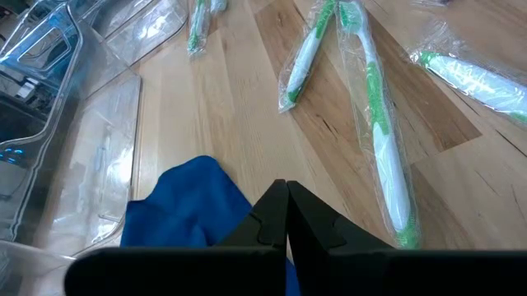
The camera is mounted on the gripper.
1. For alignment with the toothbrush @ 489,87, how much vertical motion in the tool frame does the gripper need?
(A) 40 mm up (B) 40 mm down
(A)
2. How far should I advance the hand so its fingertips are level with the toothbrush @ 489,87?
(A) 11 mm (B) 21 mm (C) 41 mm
(C)
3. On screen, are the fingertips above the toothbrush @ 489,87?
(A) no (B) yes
(A)
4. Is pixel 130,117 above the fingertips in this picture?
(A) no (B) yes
(B)
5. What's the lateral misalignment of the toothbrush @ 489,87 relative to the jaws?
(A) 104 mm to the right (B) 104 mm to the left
(A)
